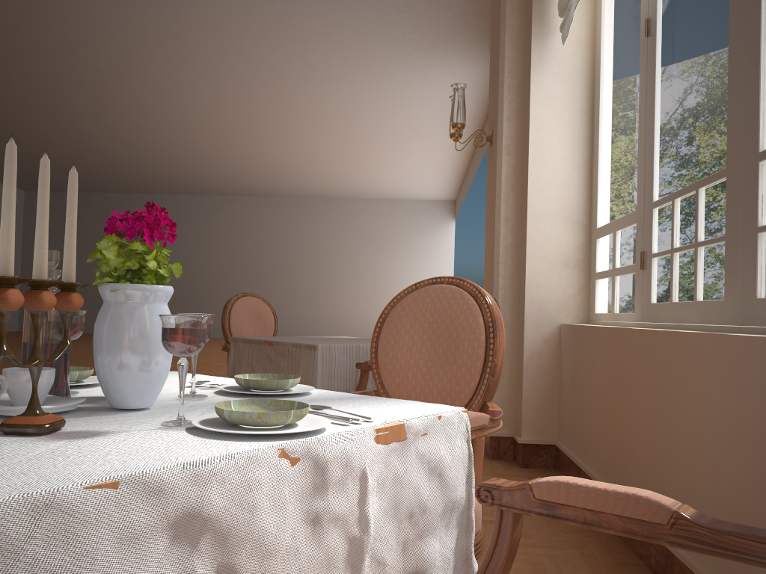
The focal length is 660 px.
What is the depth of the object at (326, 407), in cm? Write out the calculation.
Edges: (309, 408), (372, 418)
Real size ≈ 9.0 cm
Size in the image = sqrt((372 - 309)^2 + (418 - 408)^2) = 64 px
Distance = focal length * real size / size in the image = 660 * 9.0 / 64 = 92.8 cm
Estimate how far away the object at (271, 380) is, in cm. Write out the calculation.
Edges: (234, 380), (300, 380)
Real size ≈ 11.7 cm
Size in the image = 300 - 234 = 66 px
Distance = focal length * real size / size in the image = 660 * 11.7 / 66 = 117.0 cm
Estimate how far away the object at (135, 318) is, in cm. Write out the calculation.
Edges: (130, 211), (145, 408)
Real size ≈ 28.2 cm
Size in the image = sqrt((145 - 130)^2 + (408 - 211)^2) = 198 px
Distance = focal length * real size / size in the image = 660 * 28.2 / 198 = 94.0 cm
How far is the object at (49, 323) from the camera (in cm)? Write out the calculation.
Edges: (50, 250), (54, 395)
Real size ≈ 21.5 cm
Size in the image = sqrt((54 - 50)^2 + (395 - 250)^2) = 145 px
Distance = focal length * real size / size in the image = 660 * 21.5 / 145 = 97.9 cm
